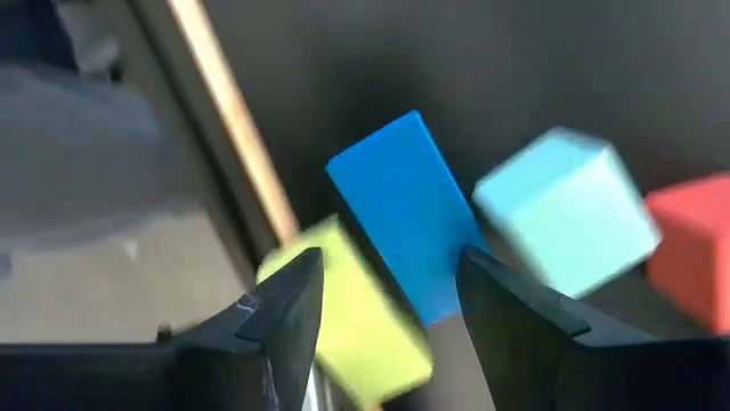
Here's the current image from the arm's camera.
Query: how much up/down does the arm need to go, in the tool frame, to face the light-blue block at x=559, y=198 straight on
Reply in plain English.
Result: Moving 26 mm up aligns it.
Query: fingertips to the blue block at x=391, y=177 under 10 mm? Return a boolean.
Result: False
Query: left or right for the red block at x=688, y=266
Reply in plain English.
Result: I'd say right.
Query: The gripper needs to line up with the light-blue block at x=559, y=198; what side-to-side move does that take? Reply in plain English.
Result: 36 mm right.
